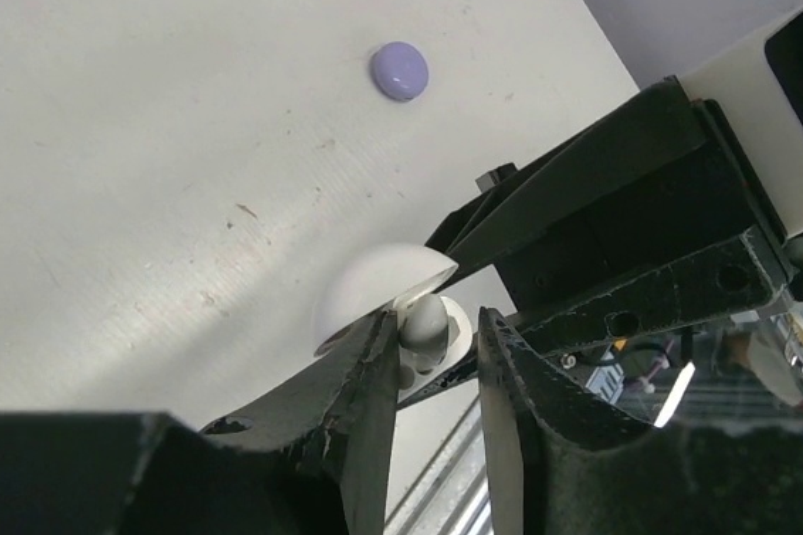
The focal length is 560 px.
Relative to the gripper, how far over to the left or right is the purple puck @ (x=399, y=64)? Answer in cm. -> left by 3.5 cm
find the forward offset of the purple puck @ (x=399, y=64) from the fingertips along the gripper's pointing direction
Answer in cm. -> approx. 33.3 cm
